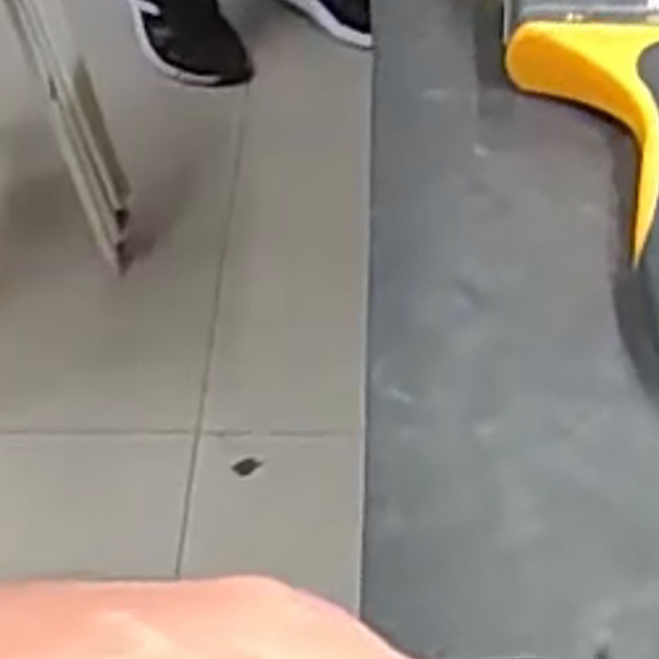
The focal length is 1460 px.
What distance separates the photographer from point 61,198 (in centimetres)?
177.5

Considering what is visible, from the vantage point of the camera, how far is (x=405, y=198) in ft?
1.46

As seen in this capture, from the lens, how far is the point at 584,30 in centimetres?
46.9

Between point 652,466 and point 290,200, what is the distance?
4.835ft

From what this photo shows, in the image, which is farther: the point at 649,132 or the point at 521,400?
the point at 649,132

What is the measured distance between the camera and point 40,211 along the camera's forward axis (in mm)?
1787

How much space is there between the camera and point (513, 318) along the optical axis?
406 mm

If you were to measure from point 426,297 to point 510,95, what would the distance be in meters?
0.10

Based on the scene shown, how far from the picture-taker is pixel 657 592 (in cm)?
33.2

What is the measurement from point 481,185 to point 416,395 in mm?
92

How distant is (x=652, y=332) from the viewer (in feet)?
1.25

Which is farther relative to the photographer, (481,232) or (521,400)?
(481,232)

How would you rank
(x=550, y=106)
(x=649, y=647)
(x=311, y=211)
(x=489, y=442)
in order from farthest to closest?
(x=311, y=211), (x=550, y=106), (x=489, y=442), (x=649, y=647)

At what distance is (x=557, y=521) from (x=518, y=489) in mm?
14

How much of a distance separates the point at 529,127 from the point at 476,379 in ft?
0.39

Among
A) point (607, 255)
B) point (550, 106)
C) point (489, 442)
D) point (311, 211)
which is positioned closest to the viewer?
point (489, 442)

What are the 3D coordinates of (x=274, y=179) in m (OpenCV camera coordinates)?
(-0.066, -0.181, 1.817)

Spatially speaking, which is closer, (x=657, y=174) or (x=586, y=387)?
(x=586, y=387)

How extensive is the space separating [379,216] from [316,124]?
1383 millimetres

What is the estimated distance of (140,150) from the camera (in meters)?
1.86

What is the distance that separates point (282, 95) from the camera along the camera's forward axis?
1820 millimetres

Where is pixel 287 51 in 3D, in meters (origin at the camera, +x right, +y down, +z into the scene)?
(-0.051, -0.351, 1.908)

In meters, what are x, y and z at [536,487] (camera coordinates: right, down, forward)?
(0.051, 0.039, 0.357)
